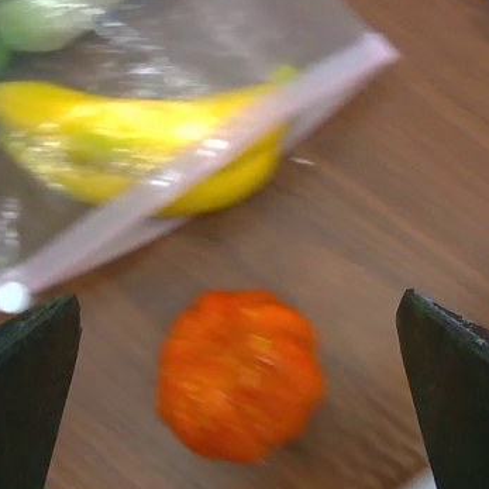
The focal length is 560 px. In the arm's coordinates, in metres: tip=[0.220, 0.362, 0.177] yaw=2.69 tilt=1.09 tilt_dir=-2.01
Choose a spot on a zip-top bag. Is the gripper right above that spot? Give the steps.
Zip-top bag: pixel (245, 19)
Where the gripper would land: (246, 325)
Error right in the image ≈ 0.000 m
Error up in the image ≈ 0.184 m
Image right, in the arm's axes = (cos(yaw), sin(yaw)) = (cos(2.69), sin(2.69)) = (-0.900, 0.436)
Image up, in the arm's axes = (-sin(yaw), cos(yaw)) = (-0.436, -0.900)
Move = error right * image right + error up * image up = 0.000 * (-0.900, 0.436) + 0.184 * (-0.436, -0.900) = (-0.080, -0.166) m
Target = tip + move = (0.220, 0.362) + (-0.080, -0.166) = (0.140, 0.196) m
Length of the move = sqrt((-0.080)^2 + (-0.166)^2) = 0.184 m
Lined up (within 0.02 m)? 0.184 >= 0.02, so no
